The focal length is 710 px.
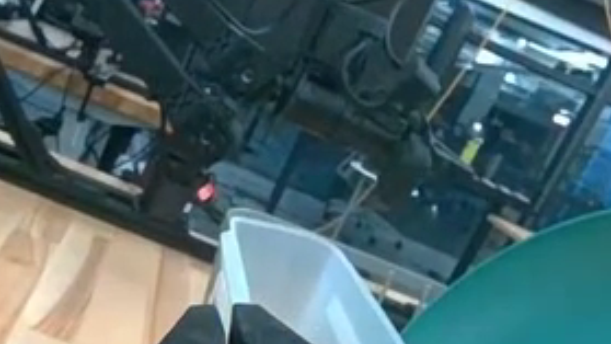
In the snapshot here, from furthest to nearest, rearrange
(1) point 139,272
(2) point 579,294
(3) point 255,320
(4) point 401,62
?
1. (4) point 401,62
2. (1) point 139,272
3. (2) point 579,294
4. (3) point 255,320

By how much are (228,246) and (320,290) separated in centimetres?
6.5

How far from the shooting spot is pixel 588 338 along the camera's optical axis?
0.382 meters

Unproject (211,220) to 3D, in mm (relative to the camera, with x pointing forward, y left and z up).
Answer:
(816, 110, -55)

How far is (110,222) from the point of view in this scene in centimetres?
74.6

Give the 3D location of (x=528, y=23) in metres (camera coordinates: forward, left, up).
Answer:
(4.762, -1.342, 0.911)

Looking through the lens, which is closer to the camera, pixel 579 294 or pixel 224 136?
pixel 579 294

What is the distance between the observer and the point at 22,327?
0.462 meters

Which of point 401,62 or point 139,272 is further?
point 401,62

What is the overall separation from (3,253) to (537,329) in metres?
0.400

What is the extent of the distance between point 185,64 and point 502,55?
167.04 inches

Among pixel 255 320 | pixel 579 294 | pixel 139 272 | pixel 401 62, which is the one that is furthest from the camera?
pixel 401 62

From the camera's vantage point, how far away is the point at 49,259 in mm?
587

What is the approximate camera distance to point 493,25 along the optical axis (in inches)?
187.55

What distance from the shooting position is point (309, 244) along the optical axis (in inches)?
15.77

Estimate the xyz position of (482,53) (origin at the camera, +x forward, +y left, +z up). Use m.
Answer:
(4.747, -1.071, 0.729)

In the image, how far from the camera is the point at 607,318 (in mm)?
382

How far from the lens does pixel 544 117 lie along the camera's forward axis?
475.0 centimetres

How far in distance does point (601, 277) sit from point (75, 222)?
49.1 centimetres

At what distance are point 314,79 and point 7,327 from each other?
1.341 feet

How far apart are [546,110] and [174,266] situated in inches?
171.68

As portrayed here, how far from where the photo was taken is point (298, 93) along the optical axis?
73.3 centimetres

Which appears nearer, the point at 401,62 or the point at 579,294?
the point at 579,294
